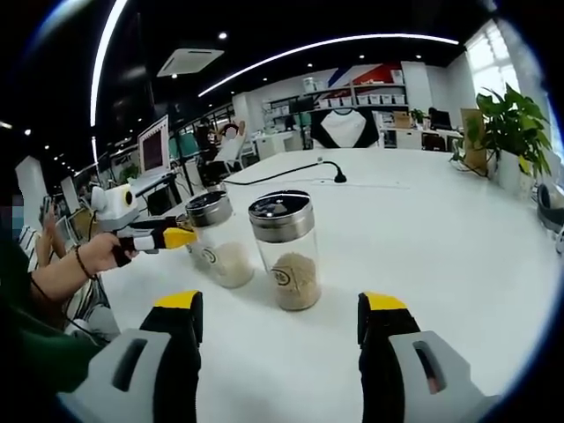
**Quick check: width of the seasoning bottle seen at <280, 216>?
A. 4.8cm B. 8.2cm C. 13.8cm**
A.

**which is nearer, the seasoning bottle seen at <280, 216> or the computer monitor seen at <153, 138>
A. the seasoning bottle B. the computer monitor**
A.

